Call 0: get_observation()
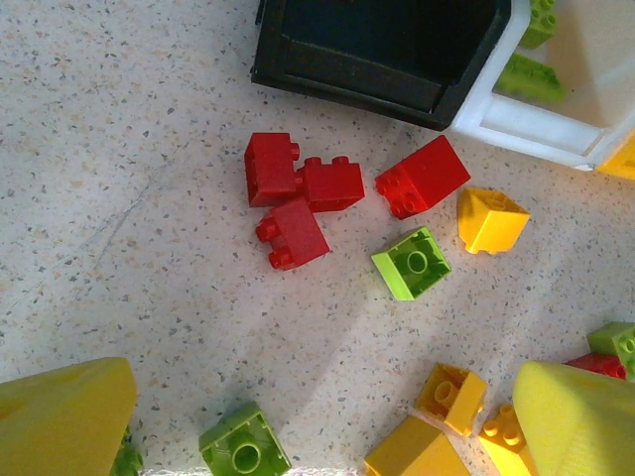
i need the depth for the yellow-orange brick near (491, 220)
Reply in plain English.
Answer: I'd estimate 23.5 cm.
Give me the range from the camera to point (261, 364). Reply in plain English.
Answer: Looks like 20.6 cm.
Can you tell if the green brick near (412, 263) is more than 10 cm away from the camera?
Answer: yes
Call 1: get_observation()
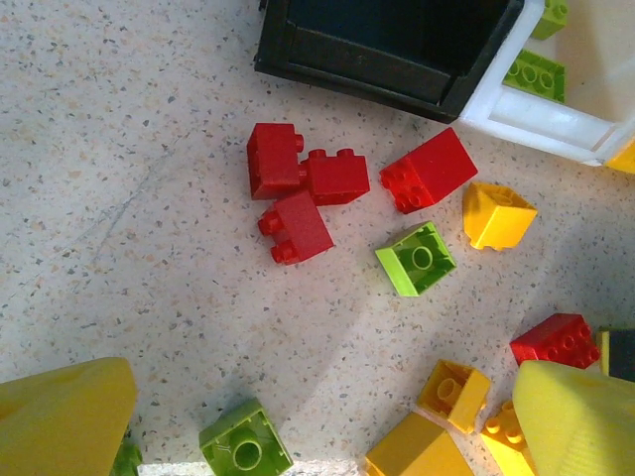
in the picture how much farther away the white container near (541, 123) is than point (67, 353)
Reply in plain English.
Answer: Estimated 6.0 cm.
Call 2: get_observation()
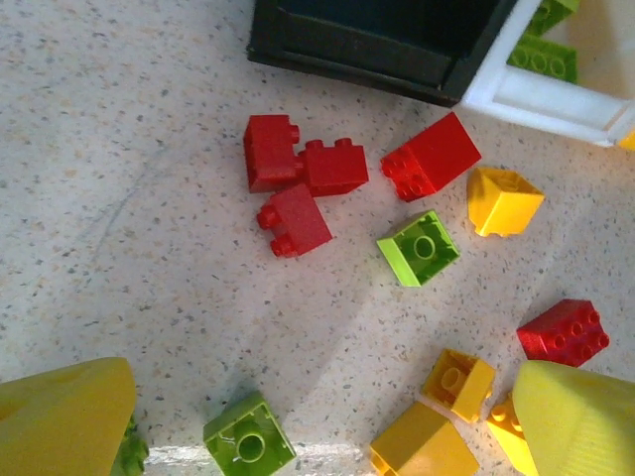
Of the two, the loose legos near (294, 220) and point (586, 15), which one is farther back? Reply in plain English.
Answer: Point (586, 15) is farther.
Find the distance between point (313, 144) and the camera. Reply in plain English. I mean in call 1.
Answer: Estimated at 22.8 cm.
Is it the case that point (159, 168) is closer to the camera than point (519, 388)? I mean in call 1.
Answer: no
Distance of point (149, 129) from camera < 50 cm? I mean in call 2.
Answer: yes
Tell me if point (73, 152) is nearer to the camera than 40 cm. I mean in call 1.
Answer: yes
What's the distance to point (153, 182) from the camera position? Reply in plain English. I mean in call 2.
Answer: Roughly 19.6 cm.
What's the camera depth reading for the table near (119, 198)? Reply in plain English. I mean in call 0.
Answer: I'd say 19.7 cm.
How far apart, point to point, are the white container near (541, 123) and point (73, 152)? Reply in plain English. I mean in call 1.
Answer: Just about 26.4 cm.
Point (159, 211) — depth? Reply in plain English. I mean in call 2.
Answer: That's 19.6 cm.
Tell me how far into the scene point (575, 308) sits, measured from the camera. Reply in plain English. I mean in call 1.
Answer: About 27.6 cm.
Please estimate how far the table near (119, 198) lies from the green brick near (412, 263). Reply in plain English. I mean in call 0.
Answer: Estimated: 16.3 cm.
